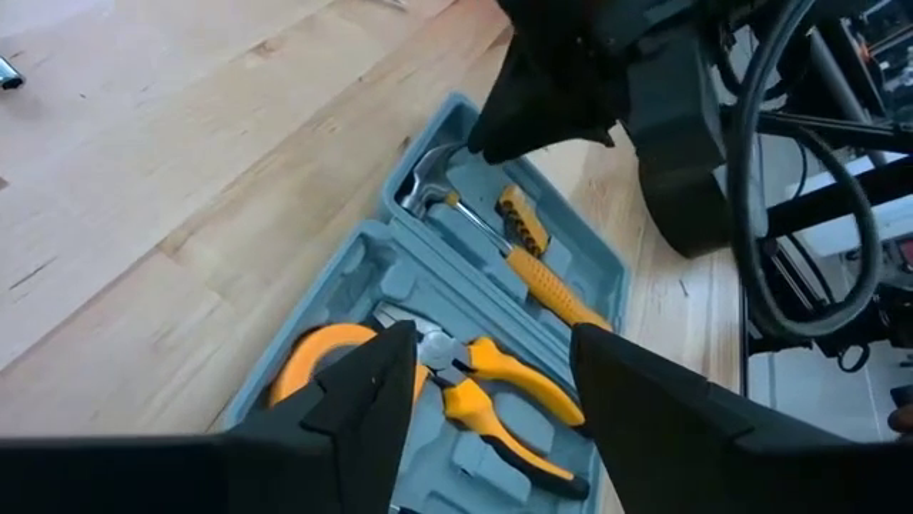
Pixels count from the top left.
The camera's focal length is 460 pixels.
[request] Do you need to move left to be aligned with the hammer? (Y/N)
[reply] Y.
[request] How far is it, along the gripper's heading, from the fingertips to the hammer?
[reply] ~17.2 cm.
